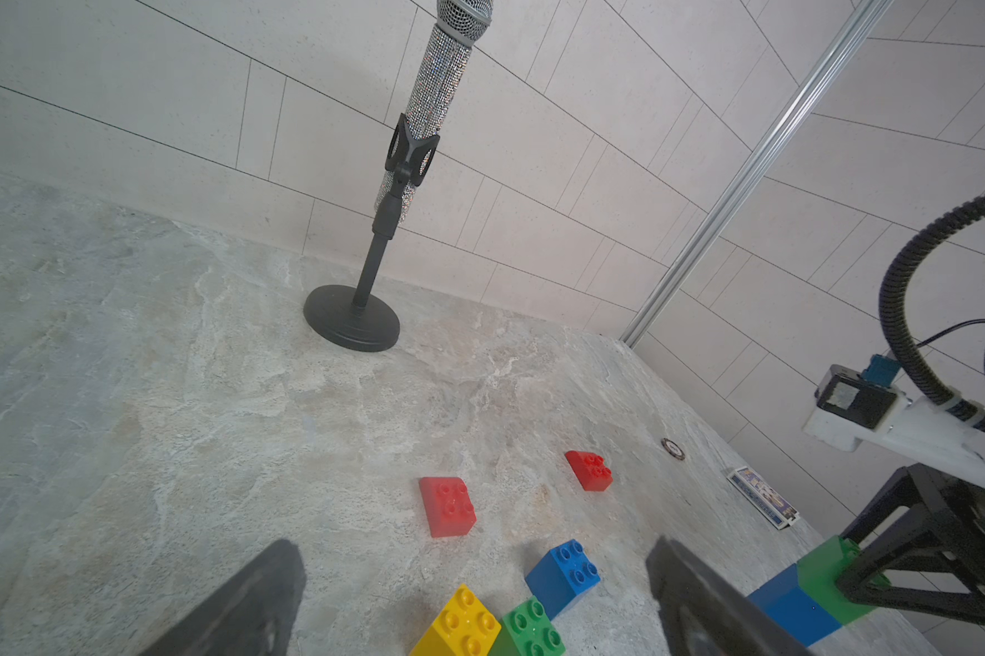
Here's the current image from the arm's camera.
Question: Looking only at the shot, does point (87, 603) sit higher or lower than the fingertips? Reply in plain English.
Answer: Point (87, 603) is lower in the shot.

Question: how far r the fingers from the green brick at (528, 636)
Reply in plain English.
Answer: The green brick at (528, 636) is located 17.0 cm from the end effector's fingertips.

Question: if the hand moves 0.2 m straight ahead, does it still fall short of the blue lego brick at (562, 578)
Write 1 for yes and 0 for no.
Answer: 0

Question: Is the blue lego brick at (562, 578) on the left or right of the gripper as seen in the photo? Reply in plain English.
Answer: To center on the blue lego brick at (562, 578), the arm must translate right.

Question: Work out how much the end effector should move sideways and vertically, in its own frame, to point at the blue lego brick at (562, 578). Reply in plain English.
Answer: Aligning the claw with the blue lego brick at (562, 578) in the tool frame takes 5.8 cm to the right and 16.7 cm down.

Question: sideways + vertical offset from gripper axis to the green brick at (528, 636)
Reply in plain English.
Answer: The alignment correction needed for the green brick at (528, 636) in the gripper's own frame is 3.0 cm to the right and 15.6 cm down.

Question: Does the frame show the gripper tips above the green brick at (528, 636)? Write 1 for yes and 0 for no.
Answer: 1.

